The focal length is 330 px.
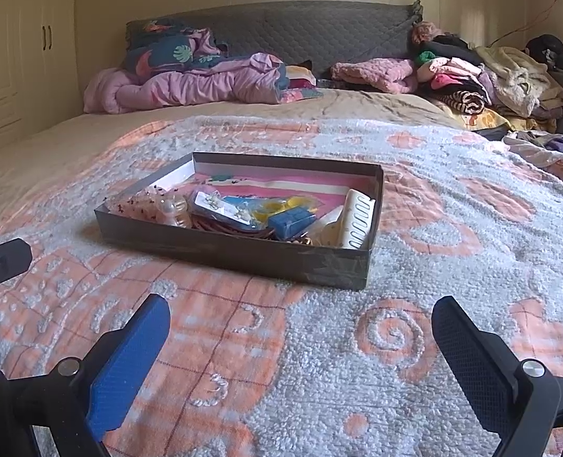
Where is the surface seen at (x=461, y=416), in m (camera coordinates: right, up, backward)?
(0.106, -0.116, -0.150)

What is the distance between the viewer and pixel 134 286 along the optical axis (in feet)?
0.885

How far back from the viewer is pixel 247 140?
697 mm

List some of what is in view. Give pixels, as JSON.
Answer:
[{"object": "packet", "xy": [246, 206]}]

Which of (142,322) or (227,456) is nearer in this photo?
(142,322)

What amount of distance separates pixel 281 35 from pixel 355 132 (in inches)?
60.75

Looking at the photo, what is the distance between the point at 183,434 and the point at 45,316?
17.7 cm

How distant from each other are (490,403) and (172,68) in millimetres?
1649

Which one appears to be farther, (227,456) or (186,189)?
(186,189)

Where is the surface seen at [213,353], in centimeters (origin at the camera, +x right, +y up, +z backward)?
(-4.9, -8.8, -21.4)

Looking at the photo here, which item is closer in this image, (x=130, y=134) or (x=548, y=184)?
(x=548, y=184)

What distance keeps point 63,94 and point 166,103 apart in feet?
5.762

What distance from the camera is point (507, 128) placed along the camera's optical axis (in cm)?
131.6

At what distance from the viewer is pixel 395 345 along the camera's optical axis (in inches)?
8.24

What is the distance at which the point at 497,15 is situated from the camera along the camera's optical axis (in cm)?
163.0

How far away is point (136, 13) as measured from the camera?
2030 millimetres

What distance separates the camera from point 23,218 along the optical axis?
0.401 m

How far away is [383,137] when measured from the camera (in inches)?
28.01
